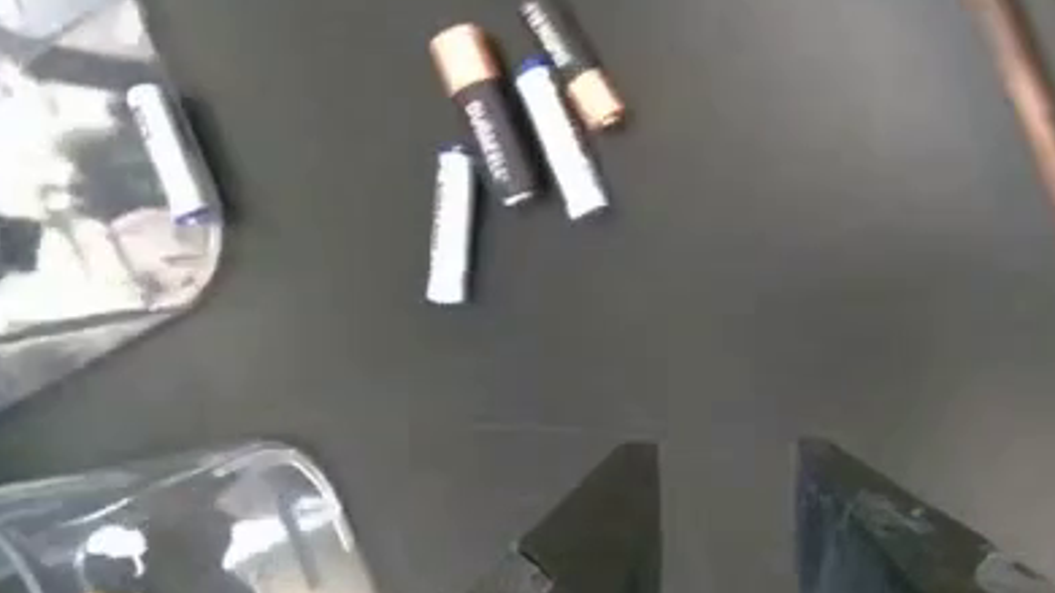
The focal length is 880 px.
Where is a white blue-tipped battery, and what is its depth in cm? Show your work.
Position in the image: (566, 152)
Edge pixels: (528, 60), (592, 212)
Span in pixels = √((592 - 528)² + (212 - 60)²) = 165 px
Actual span ≈ 4.5 cm
Depth = focal length · actual span / span in pixels = 880 · 4.5 / 165 = 24.0 cm
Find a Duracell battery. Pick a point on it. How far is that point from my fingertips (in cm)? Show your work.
Where the fingertips would meet: at (717, 479), depth ≈ 10.9 cm
Duracell battery: at (466, 63), depth ≈ 23.7 cm
Ahead = object depth - fingertip depth = 23.7 - 10.9 = 12.8 cm
Right of the fingertips ≈ -5.5 cm
Down from the fingertips ≈ -9.0 cm
Total distance = √(ahead² + right² + down²) = √(12.8² + (-5.5)² + (-9.0)²) = 16.6 cm
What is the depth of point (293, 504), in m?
0.28
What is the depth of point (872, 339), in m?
0.23
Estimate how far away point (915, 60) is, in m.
0.21
